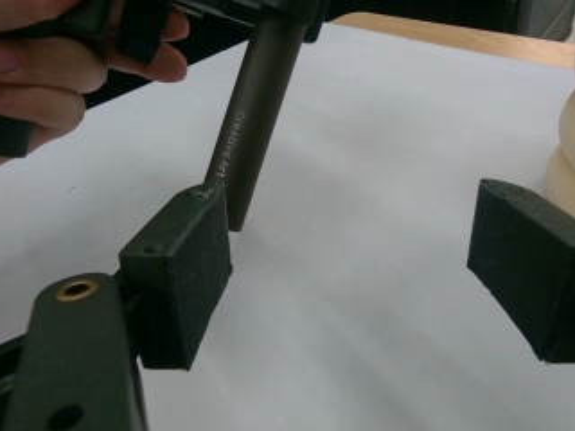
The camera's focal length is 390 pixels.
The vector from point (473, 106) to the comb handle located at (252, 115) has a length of 23cm.
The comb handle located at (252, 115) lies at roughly 14cm from the camera.
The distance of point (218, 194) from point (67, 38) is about 12cm.
